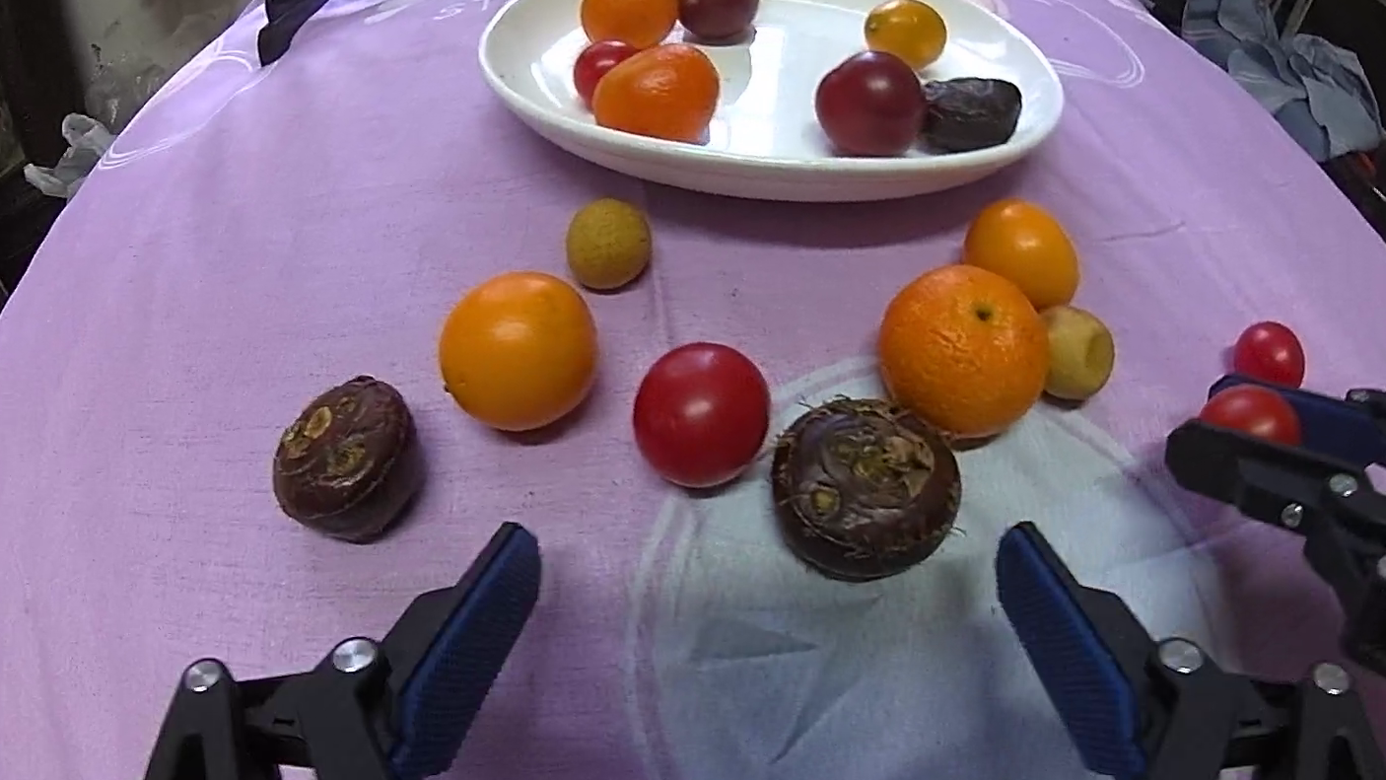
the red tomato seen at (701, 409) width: 0.029 meters.
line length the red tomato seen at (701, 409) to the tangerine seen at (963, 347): 0.060 meters.
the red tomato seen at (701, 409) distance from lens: 0.125 meters.
